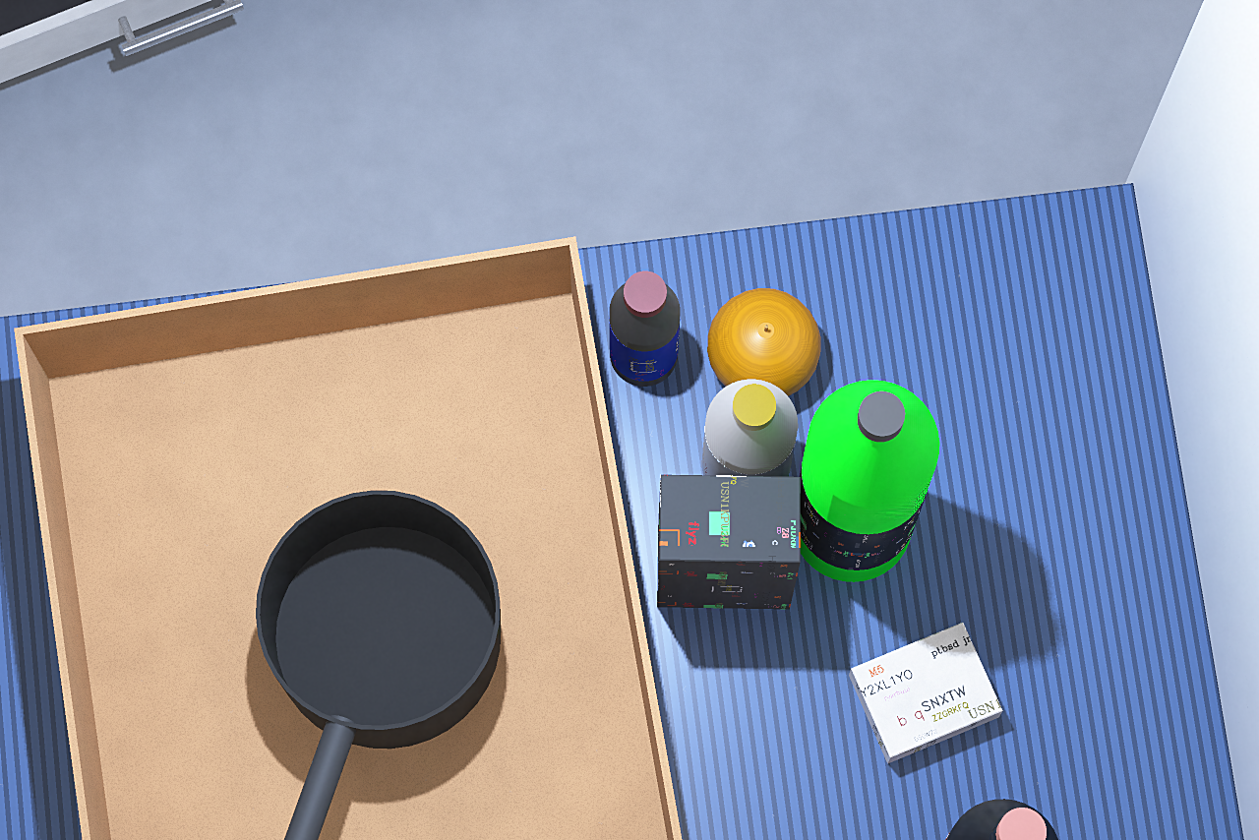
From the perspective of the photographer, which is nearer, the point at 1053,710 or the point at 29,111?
the point at 1053,710

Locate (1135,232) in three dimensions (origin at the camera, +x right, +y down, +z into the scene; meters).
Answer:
(0.376, -0.139, 2.649)

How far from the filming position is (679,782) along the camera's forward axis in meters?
2.543

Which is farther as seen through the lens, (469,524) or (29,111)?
(29,111)

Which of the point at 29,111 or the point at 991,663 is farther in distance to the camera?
the point at 29,111

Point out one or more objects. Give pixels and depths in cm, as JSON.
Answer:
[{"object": "pot", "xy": [377, 630], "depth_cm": 256.4}]

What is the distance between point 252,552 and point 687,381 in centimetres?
34.1

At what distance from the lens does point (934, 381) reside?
2619 millimetres

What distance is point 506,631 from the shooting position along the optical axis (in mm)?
2568

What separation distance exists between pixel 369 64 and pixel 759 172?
38.9 centimetres

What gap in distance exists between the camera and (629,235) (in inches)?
132.81

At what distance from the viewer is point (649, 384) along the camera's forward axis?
2.612 metres

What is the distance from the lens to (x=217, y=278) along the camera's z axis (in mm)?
3362

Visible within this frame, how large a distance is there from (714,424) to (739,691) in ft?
0.688

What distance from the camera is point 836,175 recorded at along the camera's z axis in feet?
11.119

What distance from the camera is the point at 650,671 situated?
8.012 ft

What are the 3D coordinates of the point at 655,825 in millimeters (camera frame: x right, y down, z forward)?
(19, 288, 2533)

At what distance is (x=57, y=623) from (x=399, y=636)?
0.255 m
